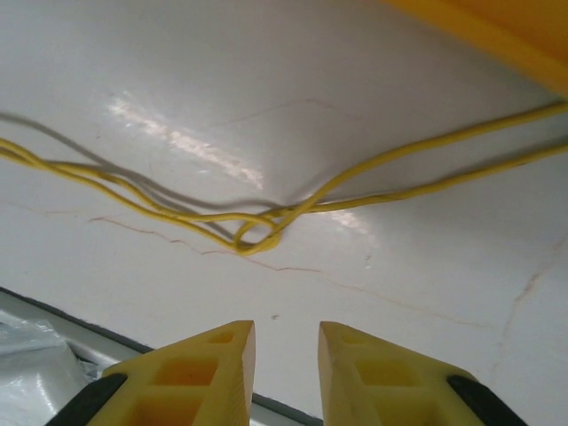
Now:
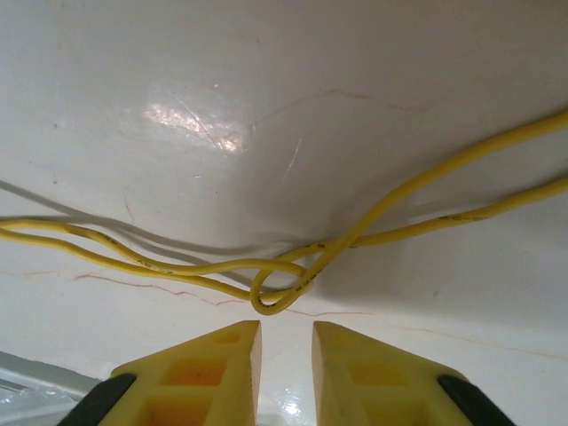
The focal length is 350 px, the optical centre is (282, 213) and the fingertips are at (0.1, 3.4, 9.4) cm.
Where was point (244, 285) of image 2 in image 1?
[227, 237]
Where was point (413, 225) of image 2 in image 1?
[353, 200]
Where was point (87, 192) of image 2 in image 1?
[122, 148]
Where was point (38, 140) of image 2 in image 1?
[94, 103]
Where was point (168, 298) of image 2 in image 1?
[163, 245]
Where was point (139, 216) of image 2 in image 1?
[157, 172]
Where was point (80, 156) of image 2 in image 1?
[123, 120]
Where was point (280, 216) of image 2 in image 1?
[263, 183]
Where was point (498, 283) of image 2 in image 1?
[410, 253]
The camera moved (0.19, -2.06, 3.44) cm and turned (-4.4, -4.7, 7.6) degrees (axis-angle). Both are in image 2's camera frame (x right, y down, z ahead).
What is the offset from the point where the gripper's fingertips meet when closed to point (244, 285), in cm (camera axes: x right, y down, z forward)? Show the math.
In image 1: (227, 237)
Lens distortion: small
Without the rotation = (227, 237) rotated by (4.4, 4.7, -7.6) degrees = (258, 215)
Parallax in y = 215 - 285 = -70 px
Pixels from centre = 215 - 213 = 2 px
Depth = (focal length * move down - pixels from centre * move ahead) / parallax = (350 * (-2.06) - 2 * 3.44) / (-70) = (-721 - 6.88) / (-70) = -727.88 / (-70) = 10.4 cm
Right of the camera = (x - centre x) * depth / focal length = (244 - 282) * 10.4 / 350 = -1.1 cm
Down from the camera = (y - centre y) * depth / focal length = (285 - 213) * 10.4 / 350 = 2.1 cm
From the fingertips = (right, down, depth) - fingertips = (-1.1, 2.1, 10.4) - (0.1, 3.4, 9.4) = (-1.2, -1.3, 1.0) cm
Would the fingertips close on that exact spot? maybe
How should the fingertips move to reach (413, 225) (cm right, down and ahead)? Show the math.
In image 1: (353, 200)
Lens distortion: small
Without the rotation = (353, 200) rotated by (4.4, 4.7, -7.6) degrees = (380, 161)
Parallax in y = 161 - 225 = -64 px
Pixels from centre = 161 - 213 = -52 px
Depth = (focal length * move down - pixels from centre * move ahead) / parallax = (350 * (-2.06) - (-52) * 3.44) / (-64) = (-721 - (-178.88)) / (-64) = -542.12 / (-64) = 8.5 cm
Right of the camera = (x - centre x) * depth / focal length = (413 - 282) * 8.5 / 350 = 3.2 cm
Down from the camera = (y - centre y) * depth / focal length = (225 - 213) * 8.5 / 350 = 0.3 cm
From the fingertips = (right, down, depth) - fingertips = (3.2, 0.3, 8.5) - (0.1, 3.4, 9.4) = (3.1, -3.1, -0.9) cm
Would the fingertips close on that exact spot? no
